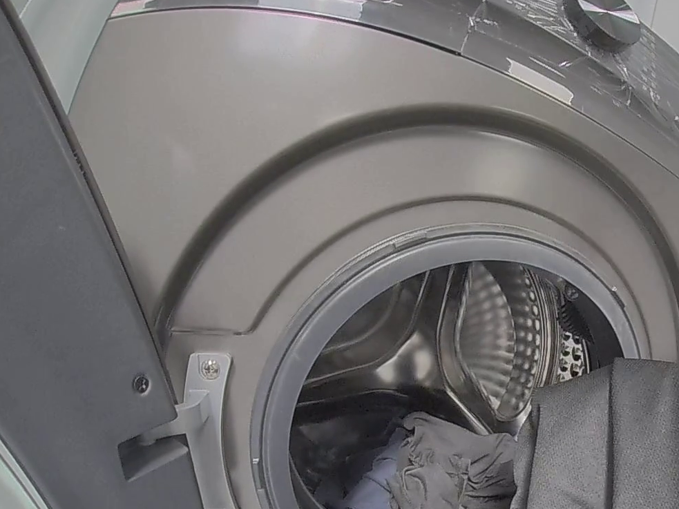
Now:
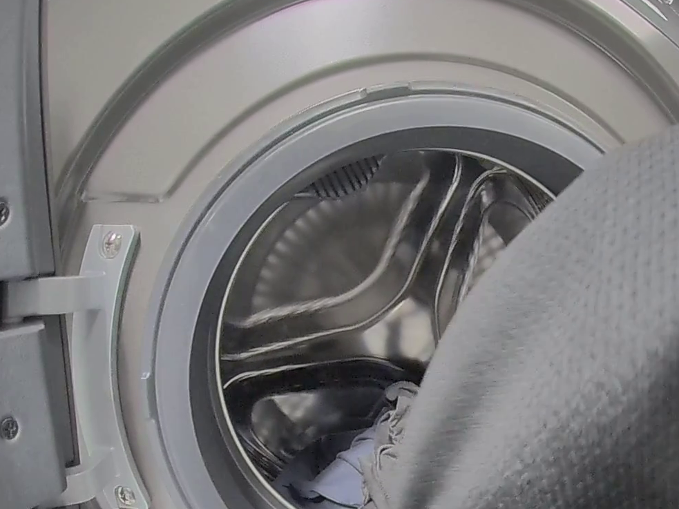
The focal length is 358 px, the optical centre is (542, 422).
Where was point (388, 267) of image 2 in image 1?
[394, 311]
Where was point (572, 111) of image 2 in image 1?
[547, 226]
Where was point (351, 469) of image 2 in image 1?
[378, 488]
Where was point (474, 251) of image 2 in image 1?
[466, 289]
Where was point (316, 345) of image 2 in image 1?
[334, 382]
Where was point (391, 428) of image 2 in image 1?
[410, 452]
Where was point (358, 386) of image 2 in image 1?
[373, 412]
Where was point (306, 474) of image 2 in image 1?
[337, 492]
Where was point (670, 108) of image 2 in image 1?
[623, 195]
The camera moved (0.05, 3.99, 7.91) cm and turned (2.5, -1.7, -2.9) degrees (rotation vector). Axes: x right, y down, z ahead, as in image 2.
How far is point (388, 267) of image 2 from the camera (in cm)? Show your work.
Same point in image 1: (394, 311)
Lens distortion: too large to triangulate
Depth by eye ≈ 37.0 cm
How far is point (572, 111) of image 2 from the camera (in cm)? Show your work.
Same point in image 1: (547, 226)
Lens distortion: too large to triangulate
Depth by eye ≈ 15.0 cm
